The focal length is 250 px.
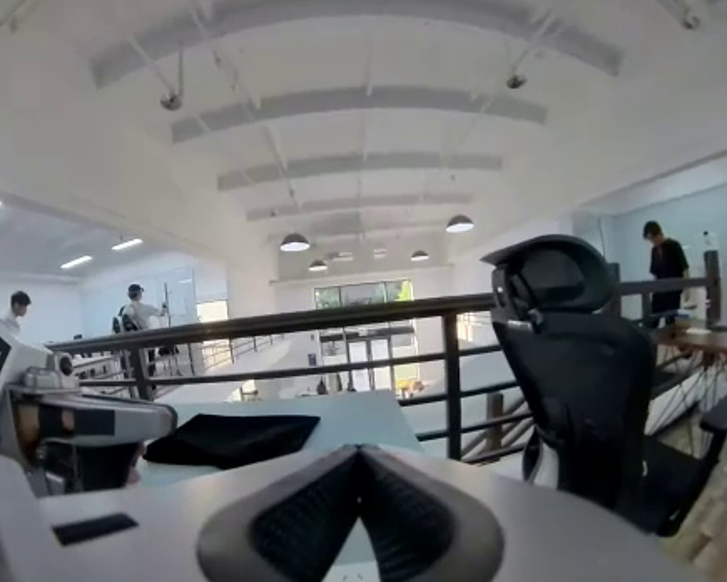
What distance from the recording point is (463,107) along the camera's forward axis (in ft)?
10.24

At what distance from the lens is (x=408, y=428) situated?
48.1cm

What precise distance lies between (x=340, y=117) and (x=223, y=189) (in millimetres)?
2601

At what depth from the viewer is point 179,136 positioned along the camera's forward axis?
2915 millimetres

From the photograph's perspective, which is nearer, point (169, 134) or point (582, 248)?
point (582, 248)

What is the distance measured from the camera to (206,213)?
14.980ft

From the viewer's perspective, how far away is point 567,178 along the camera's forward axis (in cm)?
314.7

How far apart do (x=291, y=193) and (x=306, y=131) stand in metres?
1.58

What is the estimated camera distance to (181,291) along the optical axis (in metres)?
4.74

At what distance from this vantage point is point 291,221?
5.83 meters

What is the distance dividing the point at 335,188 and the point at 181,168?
9.508 ft

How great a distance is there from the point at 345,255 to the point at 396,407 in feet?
19.27

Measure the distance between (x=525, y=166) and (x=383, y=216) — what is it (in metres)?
3.25

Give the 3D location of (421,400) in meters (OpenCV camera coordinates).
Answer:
(0.251, 0.463, 0.992)

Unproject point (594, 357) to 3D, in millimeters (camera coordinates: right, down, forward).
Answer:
(408, 106, 341)

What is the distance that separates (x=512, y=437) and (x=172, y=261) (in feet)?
21.54

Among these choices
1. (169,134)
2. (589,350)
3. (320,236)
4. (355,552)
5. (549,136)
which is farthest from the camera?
(320,236)

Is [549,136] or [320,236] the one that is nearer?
[549,136]

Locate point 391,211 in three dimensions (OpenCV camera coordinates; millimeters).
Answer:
(681, -1924, 5986)

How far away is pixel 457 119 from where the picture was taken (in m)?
3.47

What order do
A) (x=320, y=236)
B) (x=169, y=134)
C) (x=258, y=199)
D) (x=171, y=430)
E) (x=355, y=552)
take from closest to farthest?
(x=171, y=430) → (x=355, y=552) → (x=169, y=134) → (x=258, y=199) → (x=320, y=236)

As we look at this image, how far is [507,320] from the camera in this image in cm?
54.8

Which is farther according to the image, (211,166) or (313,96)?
(211,166)
